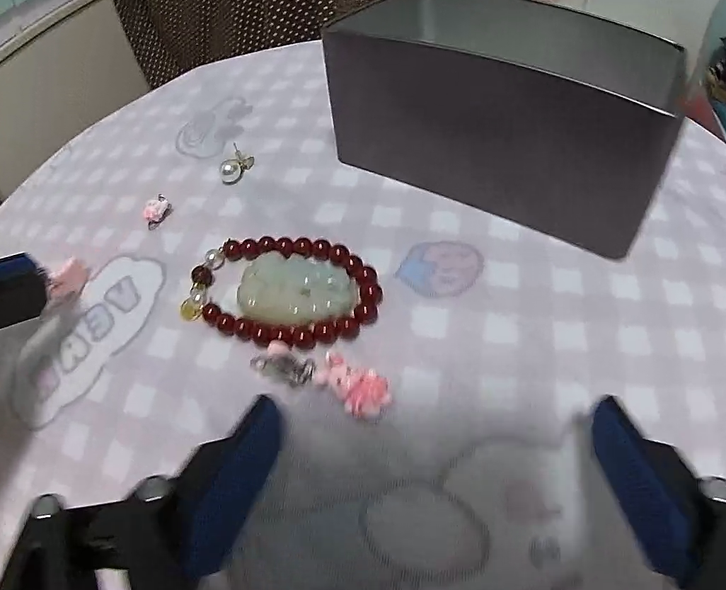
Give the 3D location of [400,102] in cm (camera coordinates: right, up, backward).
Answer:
(1.3, 7.5, -15.8)

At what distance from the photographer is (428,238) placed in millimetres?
169

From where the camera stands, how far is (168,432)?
5.20 inches

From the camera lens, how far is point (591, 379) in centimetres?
12.5

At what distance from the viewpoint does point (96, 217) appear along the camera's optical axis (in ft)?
0.680

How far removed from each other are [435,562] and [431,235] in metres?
0.118

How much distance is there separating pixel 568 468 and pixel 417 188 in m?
0.130

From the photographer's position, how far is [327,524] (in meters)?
0.111

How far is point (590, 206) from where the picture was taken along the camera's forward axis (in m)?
0.142

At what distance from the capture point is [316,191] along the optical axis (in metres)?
0.194

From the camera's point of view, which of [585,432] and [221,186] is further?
[221,186]

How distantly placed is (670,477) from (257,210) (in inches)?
7.16

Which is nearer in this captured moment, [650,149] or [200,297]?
[650,149]

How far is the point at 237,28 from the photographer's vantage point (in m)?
0.599

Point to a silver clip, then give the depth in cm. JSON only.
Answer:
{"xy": [285, 367], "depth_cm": 14.1}

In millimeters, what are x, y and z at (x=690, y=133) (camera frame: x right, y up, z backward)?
(201, 102, -202)

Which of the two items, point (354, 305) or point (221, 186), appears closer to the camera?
point (354, 305)

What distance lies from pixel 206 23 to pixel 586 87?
2.444 ft
